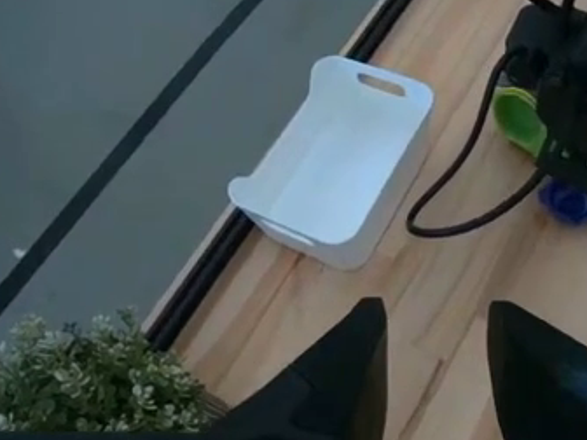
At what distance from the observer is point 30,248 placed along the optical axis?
183.7 centimetres

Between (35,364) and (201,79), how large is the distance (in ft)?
5.689

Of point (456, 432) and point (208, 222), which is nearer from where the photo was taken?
point (456, 432)

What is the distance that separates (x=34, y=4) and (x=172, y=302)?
2.244 m

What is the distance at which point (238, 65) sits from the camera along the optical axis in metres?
1.992

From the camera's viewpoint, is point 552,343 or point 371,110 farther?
point 371,110

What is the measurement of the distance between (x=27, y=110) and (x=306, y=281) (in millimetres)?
1864

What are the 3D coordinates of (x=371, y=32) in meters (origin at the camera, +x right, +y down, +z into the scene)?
(0.098, -0.234, 0.704)

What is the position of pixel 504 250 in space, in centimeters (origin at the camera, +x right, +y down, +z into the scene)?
(20.6, 3.0, 52.9)

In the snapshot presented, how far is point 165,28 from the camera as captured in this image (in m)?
2.178

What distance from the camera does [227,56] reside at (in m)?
2.024

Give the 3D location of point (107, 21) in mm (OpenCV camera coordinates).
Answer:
(-676, -739, 2278)

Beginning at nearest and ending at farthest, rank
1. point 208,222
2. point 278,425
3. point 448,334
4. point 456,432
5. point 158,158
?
point 278,425 < point 456,432 < point 448,334 < point 208,222 < point 158,158

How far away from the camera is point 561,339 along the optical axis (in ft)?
0.265

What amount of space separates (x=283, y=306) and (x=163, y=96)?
1.577 metres

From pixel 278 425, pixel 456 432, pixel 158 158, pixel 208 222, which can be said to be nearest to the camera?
pixel 278 425

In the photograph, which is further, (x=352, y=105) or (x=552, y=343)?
(x=352, y=105)

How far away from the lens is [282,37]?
1998 mm

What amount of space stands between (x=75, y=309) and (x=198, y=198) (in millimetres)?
453

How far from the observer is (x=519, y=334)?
0.275ft

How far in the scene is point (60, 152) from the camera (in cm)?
200.3

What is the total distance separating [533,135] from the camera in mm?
548

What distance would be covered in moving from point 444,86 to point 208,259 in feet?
1.079
